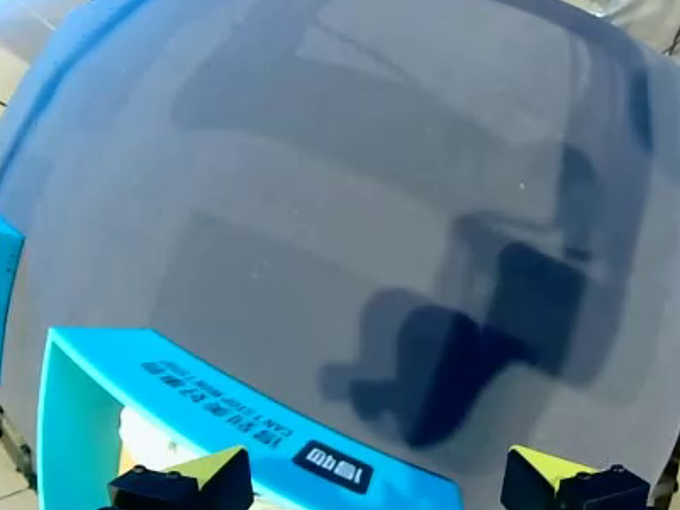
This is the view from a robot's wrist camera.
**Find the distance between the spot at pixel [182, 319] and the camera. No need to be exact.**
Roughly 358 mm

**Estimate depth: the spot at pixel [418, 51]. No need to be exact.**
Roughly 373 mm

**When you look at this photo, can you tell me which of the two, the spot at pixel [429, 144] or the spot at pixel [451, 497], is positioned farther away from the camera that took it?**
The spot at pixel [429, 144]

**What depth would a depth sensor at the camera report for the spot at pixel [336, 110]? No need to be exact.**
Roughly 372 mm

